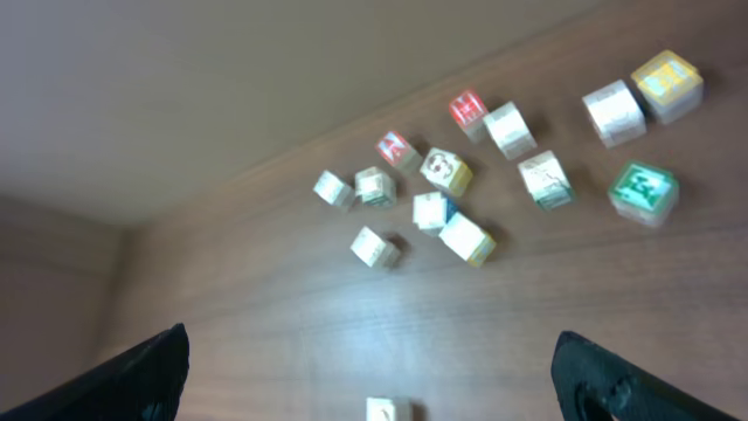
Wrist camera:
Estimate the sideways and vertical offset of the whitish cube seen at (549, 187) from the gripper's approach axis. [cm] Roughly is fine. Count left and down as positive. (-15, 4)
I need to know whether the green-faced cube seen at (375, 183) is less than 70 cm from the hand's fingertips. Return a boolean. true
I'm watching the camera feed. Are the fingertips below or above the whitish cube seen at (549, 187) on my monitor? below
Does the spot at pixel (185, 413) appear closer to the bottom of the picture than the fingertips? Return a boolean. true
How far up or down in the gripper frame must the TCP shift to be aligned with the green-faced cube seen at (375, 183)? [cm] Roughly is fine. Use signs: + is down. 8
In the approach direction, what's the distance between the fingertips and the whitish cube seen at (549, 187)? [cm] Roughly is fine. 22
